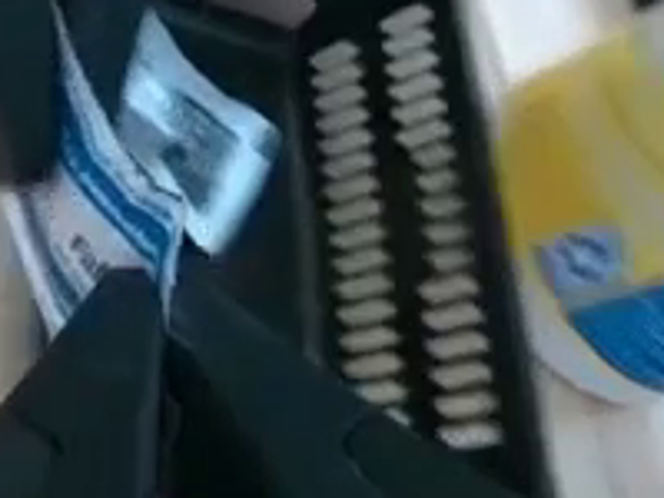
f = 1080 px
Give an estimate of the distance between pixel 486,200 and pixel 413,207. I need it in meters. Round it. 0.02m
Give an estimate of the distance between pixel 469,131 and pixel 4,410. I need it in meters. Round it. 0.22m
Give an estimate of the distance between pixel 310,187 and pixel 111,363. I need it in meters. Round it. 0.22m
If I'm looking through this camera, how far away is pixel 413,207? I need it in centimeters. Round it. 29cm
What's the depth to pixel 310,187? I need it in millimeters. 305mm
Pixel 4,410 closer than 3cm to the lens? no
